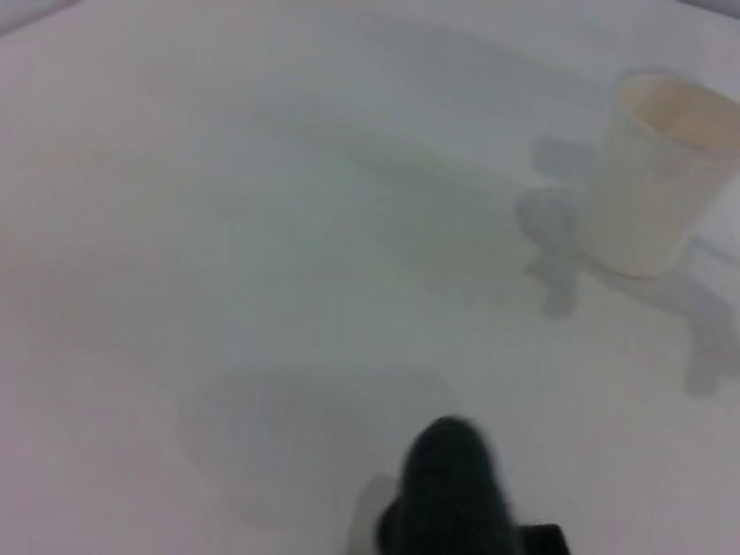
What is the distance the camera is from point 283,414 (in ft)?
0.858

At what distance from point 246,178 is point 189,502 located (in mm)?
188

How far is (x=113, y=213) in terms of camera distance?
329 mm

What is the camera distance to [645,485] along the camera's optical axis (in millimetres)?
268

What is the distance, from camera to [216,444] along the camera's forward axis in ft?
0.810

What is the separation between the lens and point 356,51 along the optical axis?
20.15 inches

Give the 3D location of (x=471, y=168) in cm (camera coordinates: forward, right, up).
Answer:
(42.0, 6.5, 6.7)

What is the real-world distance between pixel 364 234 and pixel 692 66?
0.417 m

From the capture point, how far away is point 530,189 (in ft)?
1.358

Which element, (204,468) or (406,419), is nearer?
(204,468)

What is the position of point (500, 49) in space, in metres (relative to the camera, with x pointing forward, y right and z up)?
(0.563, 0.109, 0.184)

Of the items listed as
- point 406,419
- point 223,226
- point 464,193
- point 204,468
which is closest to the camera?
point 204,468

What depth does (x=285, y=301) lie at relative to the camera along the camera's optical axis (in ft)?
1.005

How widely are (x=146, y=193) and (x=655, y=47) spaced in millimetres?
492

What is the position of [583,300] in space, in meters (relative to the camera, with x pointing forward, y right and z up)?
(0.345, 0.108, -0.010)

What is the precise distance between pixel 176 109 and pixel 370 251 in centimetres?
15.4

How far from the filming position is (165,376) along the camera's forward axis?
0.869ft

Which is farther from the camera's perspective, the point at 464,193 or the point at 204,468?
the point at 464,193

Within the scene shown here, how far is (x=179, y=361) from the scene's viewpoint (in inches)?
10.68

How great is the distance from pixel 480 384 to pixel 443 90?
10.46 inches

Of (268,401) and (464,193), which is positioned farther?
(464,193)

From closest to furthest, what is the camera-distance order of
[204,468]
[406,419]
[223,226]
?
[204,468], [406,419], [223,226]

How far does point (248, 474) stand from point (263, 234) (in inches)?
5.19
